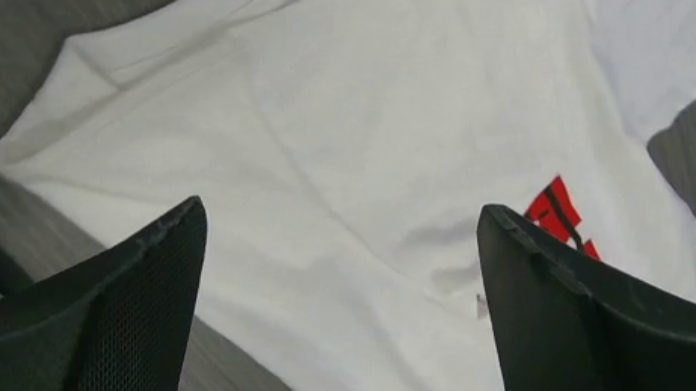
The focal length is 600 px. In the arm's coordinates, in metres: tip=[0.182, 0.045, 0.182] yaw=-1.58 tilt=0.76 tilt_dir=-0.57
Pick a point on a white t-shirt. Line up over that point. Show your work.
White t-shirt: at (471, 24)
Spot straight below the gripper: (197, 97)
Offset right in the picture ≈ 0.166 m
Offset up in the picture ≈ 0.032 m
Picture right, in the arm's axes = (cos(yaw), sin(yaw)) = (cos(-1.58), sin(-1.58)) = (-0.009, -1.000)
Picture up, in the arm's axes = (-sin(yaw), cos(yaw)) = (1.000, -0.009)
Move = offset right × picture right + offset up × picture up = 0.166 × (-0.009, -1.000) + 0.032 × (1.000, -0.009) = (0.031, -0.166) m
New position = tip + move = (0.182, 0.045) + (0.031, -0.166) = (0.213, -0.121) m
Length of the move = √(0.031² + (-0.166)²) = 0.169 m
Already lined up (within 0.02 m)? 0.169 ≥ 0.02, so no
